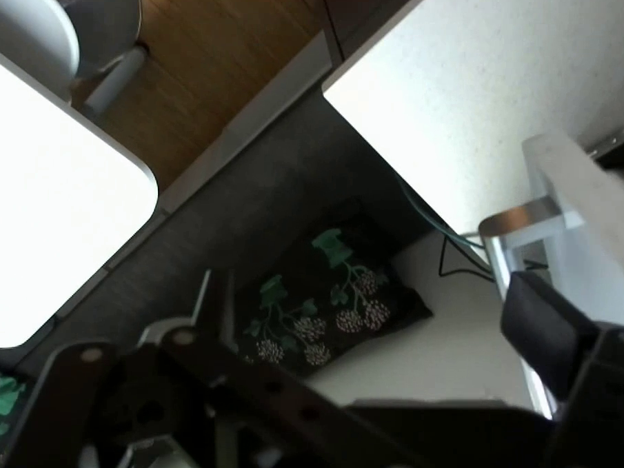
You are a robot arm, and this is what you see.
(1) I'd like to know the distance between the point at (323, 373) and the point at (160, 12). Give it in centimeters. Just the number.
Solution: 115.3
(2) Could you check if the point at (469, 298) is closer to the camera than 300 centimeters?
Solution: Yes
(3) Find the difference in distance from the camera, the point at (61, 76) versus the point at (221, 300). Give it in centimeters. Just the number.
Solution: 91.8
(4) So how far away from us is the point at (596, 361) in this picture? Give it in centimeters. Just the number.
Solution: 10.8
(5) Estimate how far from the lens the point at (323, 373) is. Give it in centimeters. Just the number.
Solution: 139.5
(6) Estimate the camera's range to the point at (40, 359). Give it in centimeters. Just the number.
Solution: 162.1
(7) Work out how far the point at (160, 12) is from the camera's viewpoint. Give it in centimeters. Just the number.
Solution: 147.9
